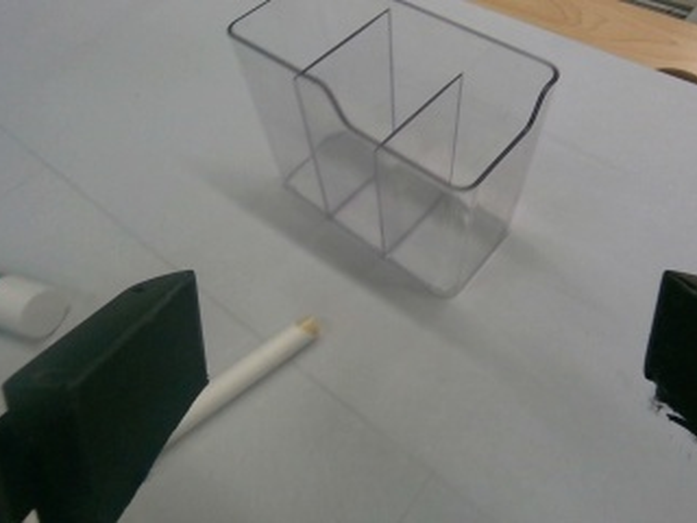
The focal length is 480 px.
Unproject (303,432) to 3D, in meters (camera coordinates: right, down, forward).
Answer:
(-0.020, 0.076, 0.213)

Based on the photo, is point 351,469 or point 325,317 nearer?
point 351,469

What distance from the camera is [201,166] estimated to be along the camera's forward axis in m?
0.305

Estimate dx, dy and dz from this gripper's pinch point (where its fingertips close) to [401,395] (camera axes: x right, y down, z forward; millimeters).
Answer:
(8, 55, 105)

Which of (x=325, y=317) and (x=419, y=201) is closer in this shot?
(x=419, y=201)

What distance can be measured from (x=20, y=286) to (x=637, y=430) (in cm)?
29.7

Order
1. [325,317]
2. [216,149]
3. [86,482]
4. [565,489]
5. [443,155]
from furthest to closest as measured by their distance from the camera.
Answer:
[216,149], [443,155], [325,317], [565,489], [86,482]

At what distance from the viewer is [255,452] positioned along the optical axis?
8.33 inches

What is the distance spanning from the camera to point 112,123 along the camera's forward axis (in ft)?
1.102

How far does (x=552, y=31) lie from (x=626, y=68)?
82 millimetres

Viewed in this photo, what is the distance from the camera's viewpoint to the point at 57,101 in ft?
1.164

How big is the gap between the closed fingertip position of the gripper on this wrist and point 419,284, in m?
0.135

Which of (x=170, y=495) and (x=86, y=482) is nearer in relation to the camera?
(x=86, y=482)

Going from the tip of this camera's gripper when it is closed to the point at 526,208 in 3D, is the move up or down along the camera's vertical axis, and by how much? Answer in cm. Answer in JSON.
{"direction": "up", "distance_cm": 3.7}

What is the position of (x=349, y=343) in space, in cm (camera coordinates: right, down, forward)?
(0.1, 4.0, 23.2)

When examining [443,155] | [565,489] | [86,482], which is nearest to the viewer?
[86,482]

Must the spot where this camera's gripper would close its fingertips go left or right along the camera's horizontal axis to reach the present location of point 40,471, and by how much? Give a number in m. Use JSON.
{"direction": "left", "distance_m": 0.054}

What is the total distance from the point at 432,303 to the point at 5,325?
0.685 feet

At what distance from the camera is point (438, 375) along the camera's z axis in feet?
0.717

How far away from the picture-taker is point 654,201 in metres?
0.254

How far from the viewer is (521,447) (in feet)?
0.651

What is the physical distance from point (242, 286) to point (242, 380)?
5.4cm

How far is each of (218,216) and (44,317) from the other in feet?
0.329

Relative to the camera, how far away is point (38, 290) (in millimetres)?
242

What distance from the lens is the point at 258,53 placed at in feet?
0.707

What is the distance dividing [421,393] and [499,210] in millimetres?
91

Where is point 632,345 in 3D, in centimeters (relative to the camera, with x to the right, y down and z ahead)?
(13.5, 4.0, 21.5)
